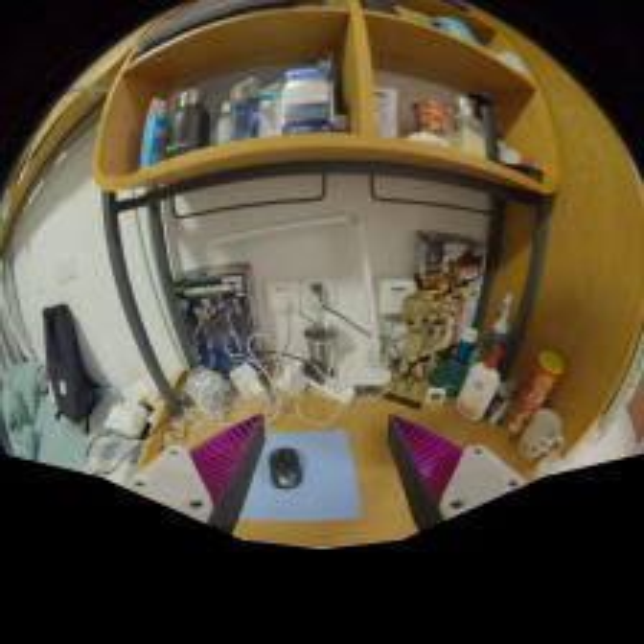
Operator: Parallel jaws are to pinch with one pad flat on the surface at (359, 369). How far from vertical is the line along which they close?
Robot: About 3°
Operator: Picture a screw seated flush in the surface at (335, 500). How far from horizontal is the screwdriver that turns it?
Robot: About 90°
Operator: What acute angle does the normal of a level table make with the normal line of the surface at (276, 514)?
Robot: About 0°
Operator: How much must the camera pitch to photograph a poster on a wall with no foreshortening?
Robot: About 31°
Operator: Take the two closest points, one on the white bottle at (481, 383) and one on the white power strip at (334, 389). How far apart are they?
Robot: About 0.25 metres
